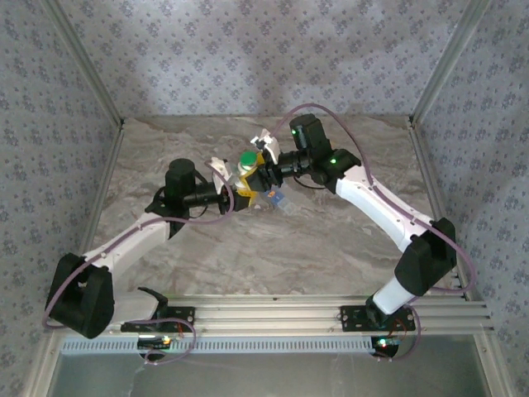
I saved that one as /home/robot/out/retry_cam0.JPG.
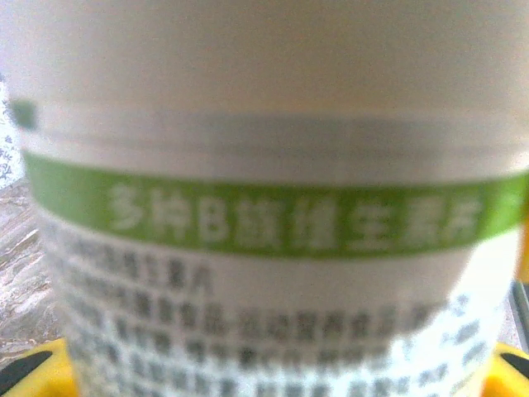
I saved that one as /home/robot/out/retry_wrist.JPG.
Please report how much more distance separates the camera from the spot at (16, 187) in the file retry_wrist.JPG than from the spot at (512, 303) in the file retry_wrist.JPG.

By about 11.9 cm.

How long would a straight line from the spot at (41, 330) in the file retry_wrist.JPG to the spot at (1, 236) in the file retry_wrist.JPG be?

17.5 cm

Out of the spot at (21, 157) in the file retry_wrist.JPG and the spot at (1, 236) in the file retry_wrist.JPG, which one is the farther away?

The spot at (21, 157) in the file retry_wrist.JPG is more distant.

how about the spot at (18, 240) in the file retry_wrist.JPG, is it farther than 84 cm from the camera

no

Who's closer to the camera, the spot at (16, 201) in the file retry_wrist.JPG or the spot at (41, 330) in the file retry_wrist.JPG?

Should be the spot at (41, 330) in the file retry_wrist.JPG.

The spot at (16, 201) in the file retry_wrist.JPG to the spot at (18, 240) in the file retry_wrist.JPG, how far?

roughly 9.1 cm

